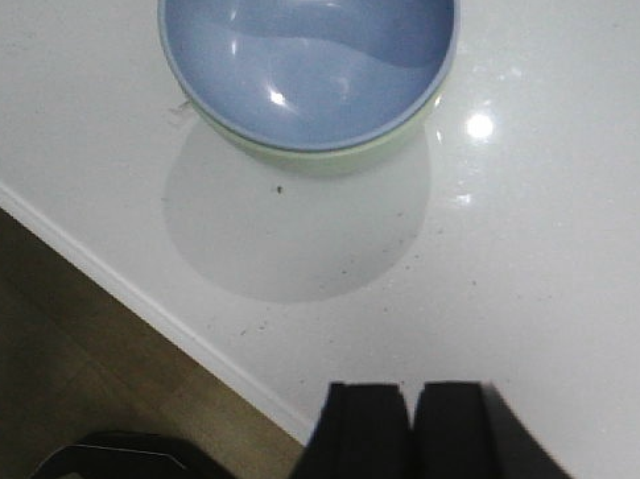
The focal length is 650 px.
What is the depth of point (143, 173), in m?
0.350
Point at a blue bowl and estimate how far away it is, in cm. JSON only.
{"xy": [308, 53], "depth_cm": 35.9}
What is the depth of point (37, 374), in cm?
104.6
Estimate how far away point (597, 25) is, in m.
0.390
